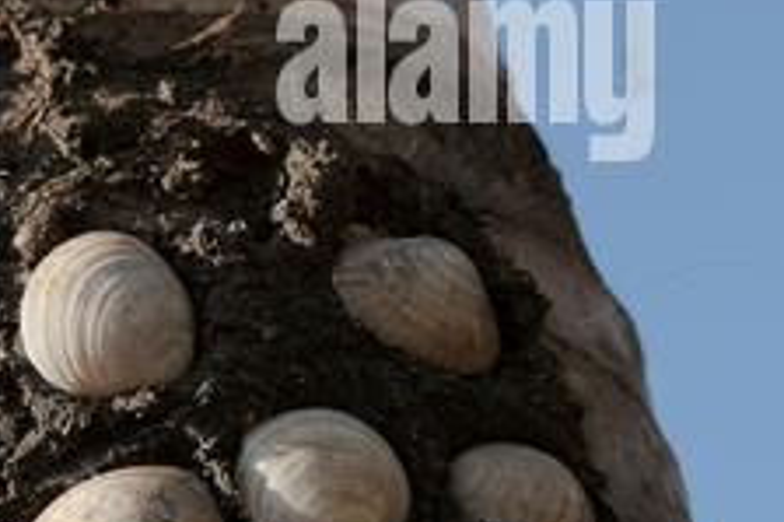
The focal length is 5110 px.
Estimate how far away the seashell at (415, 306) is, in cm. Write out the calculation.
Edges: (333, 269), (500, 349)
True size ≈ 4.1 cm
Size in the image = √((500 − 333)² + (349 − 269)²) = 185 px
Distance from the camera = focal length × true size ÷ size in the image = 5110 × 4.1 ÷ 185 = 113.2 cm
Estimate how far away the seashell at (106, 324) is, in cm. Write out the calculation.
Edges: (18, 314), (193, 314)
True size ≈ 3.8 cm
Size in the image = 193 − 18 = 175 px
Distance from the camera = focal length × true size ÷ size in the image = 5110 × 3.8 ÷ 175 = 111.0 cm
